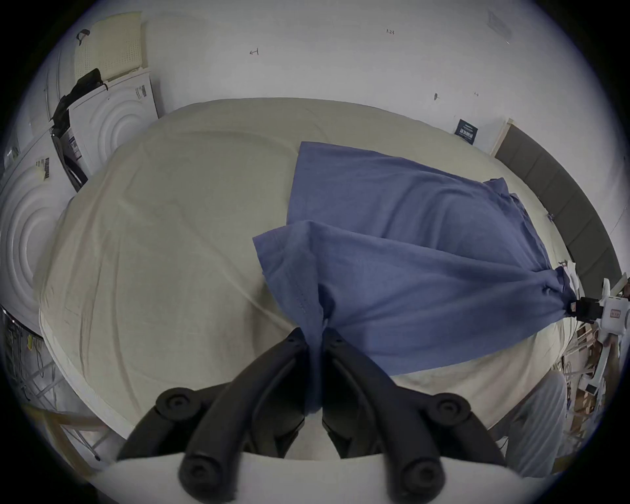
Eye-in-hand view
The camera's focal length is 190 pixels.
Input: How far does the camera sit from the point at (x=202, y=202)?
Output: 20.8 centimetres.
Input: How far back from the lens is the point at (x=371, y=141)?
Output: 36.7 centimetres.
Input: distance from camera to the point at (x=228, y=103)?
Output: 59.5 centimetres.
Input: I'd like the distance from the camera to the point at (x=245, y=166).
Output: 25.6 centimetres.
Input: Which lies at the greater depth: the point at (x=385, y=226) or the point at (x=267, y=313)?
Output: The point at (x=385, y=226).
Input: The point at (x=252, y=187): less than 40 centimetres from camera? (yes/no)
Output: Yes.
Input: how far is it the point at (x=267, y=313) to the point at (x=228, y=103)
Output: 91.5 centimetres.
